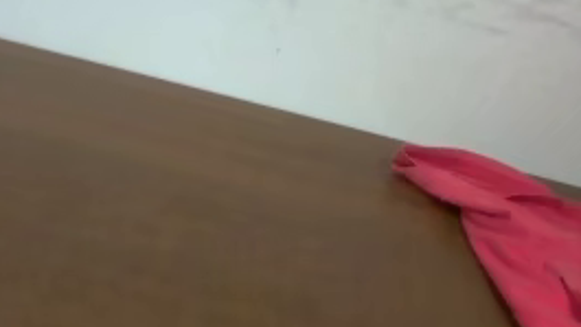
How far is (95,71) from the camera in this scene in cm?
62.8

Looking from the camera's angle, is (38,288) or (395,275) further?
(395,275)

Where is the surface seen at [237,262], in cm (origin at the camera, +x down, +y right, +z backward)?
(5.9, -3.1, -42.4)

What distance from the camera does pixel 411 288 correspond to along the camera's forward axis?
43.3 cm

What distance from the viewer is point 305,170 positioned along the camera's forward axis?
0.544 meters

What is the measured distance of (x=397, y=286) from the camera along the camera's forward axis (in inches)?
17.04

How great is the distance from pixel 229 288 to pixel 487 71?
31.5 cm

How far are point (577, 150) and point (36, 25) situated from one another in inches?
19.08

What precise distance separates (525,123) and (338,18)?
0.183 m

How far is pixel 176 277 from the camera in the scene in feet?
1.315

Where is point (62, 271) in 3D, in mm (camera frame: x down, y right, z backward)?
(59, -123, -389)

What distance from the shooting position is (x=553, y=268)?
0.450 meters

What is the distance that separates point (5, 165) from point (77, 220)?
0.075 metres

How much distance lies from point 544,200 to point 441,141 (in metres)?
0.126

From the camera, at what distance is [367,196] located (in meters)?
0.527

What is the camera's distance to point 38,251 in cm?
40.0

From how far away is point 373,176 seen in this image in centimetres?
55.8

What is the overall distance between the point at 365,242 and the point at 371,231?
0.015 m

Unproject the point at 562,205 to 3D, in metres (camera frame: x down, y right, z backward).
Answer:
(0.032, 0.205, -0.523)

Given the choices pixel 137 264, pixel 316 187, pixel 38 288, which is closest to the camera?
pixel 38 288

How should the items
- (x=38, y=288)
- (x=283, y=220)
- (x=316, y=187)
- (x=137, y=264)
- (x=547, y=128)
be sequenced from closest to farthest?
(x=38, y=288) < (x=137, y=264) < (x=283, y=220) < (x=316, y=187) < (x=547, y=128)

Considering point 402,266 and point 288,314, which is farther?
point 402,266

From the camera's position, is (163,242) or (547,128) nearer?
(163,242)
